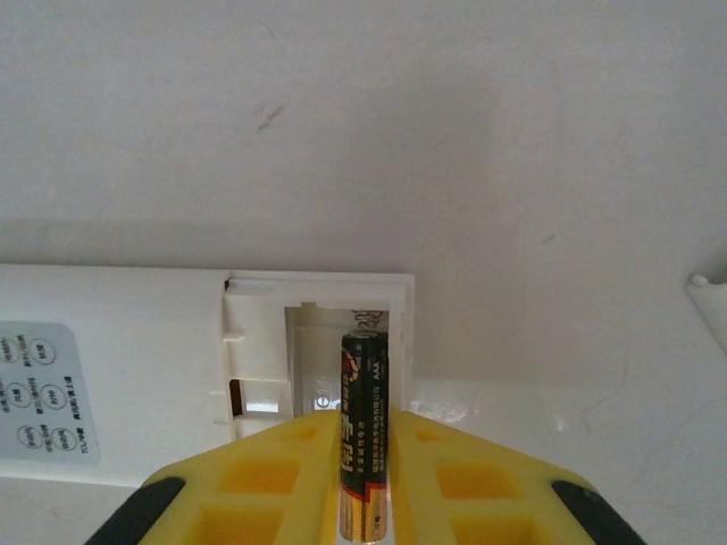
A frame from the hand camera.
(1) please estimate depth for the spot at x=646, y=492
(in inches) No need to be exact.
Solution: 4 inches.
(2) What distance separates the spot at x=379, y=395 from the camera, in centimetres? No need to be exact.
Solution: 9 centimetres.
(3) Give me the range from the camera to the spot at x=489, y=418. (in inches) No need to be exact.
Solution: 4 inches.
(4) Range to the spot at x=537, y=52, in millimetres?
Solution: 83 millimetres.
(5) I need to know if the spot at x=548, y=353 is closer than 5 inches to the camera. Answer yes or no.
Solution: Yes.
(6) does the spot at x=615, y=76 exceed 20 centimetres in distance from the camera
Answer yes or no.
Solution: No.
